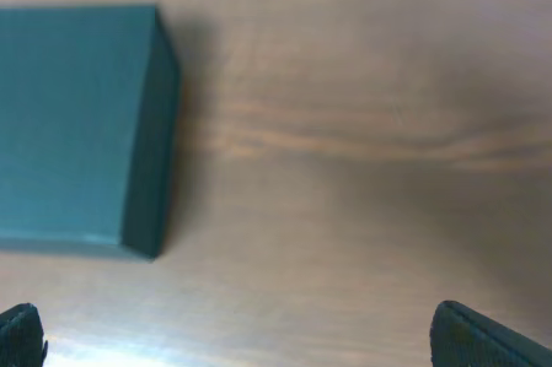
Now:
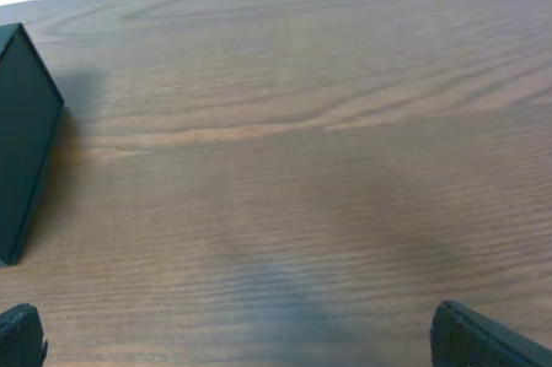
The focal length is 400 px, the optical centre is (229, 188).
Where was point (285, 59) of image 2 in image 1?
[421, 55]
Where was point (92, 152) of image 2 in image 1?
[215, 143]
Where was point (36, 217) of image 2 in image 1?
[168, 210]
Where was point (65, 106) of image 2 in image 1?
[183, 73]
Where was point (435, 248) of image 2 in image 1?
[521, 322]
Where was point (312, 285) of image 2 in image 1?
[410, 333]
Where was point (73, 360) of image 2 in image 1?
[215, 355]
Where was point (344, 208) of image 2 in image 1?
[451, 263]
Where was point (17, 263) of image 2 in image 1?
[159, 257]
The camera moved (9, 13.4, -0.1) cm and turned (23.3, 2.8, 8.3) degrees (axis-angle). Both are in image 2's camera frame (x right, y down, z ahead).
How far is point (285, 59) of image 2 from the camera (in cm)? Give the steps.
Same point in image 1: (421, 55)
Lens distortion: small
Without the rotation = (421, 55) rotated by (-23.3, -2.8, -8.3) degrees = (379, 200)
Disparity in y = 200 - 59 = 141 px
Pixels from centre = 200 - 188 = 12 px
Depth = (focal length * move down - pixels from centre * move ahead) / disparity = (400 * 13.4 - 12 * (-0.1)) / 141 = (5360 - (-1.2)) / 141 = 5361.2 / 141 = 38.0 cm
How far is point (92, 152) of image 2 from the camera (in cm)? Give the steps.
Same point in image 1: (215, 143)
Lens distortion: small
Without the rotation = (215, 143) rotated by (-23.3, -2.8, -8.3) degrees = (200, 313)
Disparity in y = 313 - 152 = 161 px
Pixels from centre = 313 - 188 = 125 px
Depth = (focal length * move down - pixels from centre * move ahead) / disparity = (400 * 13.4 - 125 * (-0.1)) / 161 = (5360 - (-12.5)) / 161 = 5372.5 / 161 = 33.4 cm
